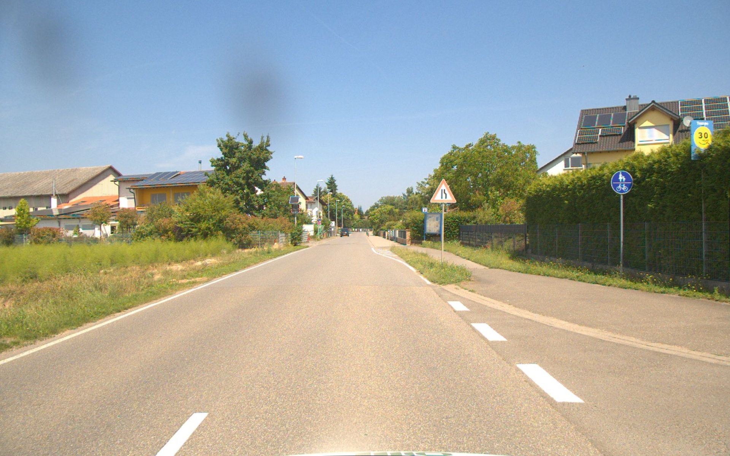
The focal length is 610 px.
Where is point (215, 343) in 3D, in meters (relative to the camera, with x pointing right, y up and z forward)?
(-2.10, -1.53, 8.29)

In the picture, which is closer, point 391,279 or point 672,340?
point 672,340

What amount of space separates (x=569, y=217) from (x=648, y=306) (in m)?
10.8

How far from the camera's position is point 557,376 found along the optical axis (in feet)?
21.2

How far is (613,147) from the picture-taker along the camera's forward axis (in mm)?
46752

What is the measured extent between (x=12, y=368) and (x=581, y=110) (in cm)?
5198

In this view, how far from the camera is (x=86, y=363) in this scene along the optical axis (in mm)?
7337

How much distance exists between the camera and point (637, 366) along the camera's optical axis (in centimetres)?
688

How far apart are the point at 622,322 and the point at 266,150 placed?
165ft

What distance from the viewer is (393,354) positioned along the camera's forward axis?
7471 mm

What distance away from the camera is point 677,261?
48.7 ft

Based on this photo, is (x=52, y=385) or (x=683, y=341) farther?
(x=683, y=341)

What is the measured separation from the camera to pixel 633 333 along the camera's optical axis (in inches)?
352

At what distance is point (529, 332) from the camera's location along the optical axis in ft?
30.0

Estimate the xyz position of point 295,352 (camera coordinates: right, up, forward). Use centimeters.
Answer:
(-93, -151, 756)

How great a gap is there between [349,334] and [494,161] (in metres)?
48.5

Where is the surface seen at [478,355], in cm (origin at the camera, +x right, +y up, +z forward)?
(129, -150, 736)

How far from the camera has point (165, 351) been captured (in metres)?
7.82

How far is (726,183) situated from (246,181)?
153 feet

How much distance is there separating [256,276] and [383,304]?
343 inches

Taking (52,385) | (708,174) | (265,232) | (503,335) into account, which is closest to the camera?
(52,385)

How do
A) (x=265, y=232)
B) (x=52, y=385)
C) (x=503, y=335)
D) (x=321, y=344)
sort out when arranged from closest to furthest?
(x=52, y=385), (x=321, y=344), (x=503, y=335), (x=265, y=232)

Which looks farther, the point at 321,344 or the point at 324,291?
the point at 324,291
